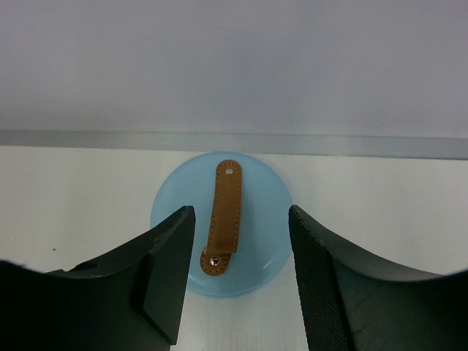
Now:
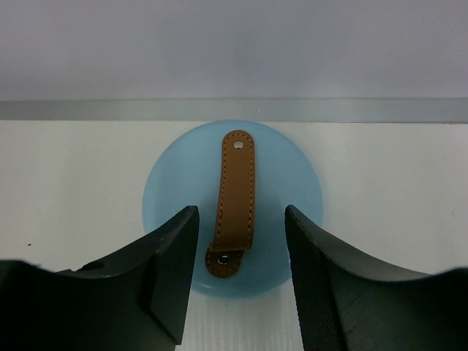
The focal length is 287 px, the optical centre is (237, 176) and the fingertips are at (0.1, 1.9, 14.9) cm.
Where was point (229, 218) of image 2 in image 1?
[219, 227]
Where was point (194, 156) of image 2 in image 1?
[193, 180]
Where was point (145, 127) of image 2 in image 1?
[151, 156]
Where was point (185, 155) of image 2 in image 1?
[185, 179]
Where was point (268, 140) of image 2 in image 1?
[254, 168]
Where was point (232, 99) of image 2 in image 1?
[226, 134]
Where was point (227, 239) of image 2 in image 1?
[217, 243]
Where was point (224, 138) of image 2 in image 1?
[217, 166]
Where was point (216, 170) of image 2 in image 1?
[211, 191]
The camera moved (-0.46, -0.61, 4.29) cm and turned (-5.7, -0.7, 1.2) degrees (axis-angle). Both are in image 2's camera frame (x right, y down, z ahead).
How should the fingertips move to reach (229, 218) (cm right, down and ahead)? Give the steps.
Same point in image 1: (219, 227)
Lens distortion: small, but the parallax is too slight for a reliable depth
Depth by eye ~ 15.7 cm
Right of the camera = (x - centre x) * depth / focal length = (229 - 237) * 15.7 / 287 = -0.4 cm
Down from the camera = (y - centre y) * depth / focal length = (218 - 176) * 15.7 / 287 = 2.3 cm
Offset = (right, down, depth) - fingertips = (-0.4, 2.3, 15.7) - (0.1, 1.9, 14.9) = (-0.5, 0.4, 0.8) cm
Between the fingers? yes
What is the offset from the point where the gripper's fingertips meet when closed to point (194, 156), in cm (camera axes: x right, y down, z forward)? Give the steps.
Same point in image 1: (193, 180)
Lens distortion: small
Corrected for the turn = (193, 180) rotated by (5.7, 0.7, -1.2) degrees = (196, 152)
Parallax in y = 152 - 156 = -4 px, too small to triangulate
Depth by eye ~ 17.7 cm
Right of the camera = (x - centre x) * depth / focal length = (194 - 237) * 17.7 / 287 = -2.7 cm
Down from the camera = (y - centre y) * depth / focal length = (156 - 176) * 17.7 / 287 = -1.2 cm
Offset = (right, down, depth) - fingertips = (-2.7, -1.2, 17.7) - (0.1, 1.9, 14.9) = (-2.8, -3.1, 2.8) cm
Between the fingers? no
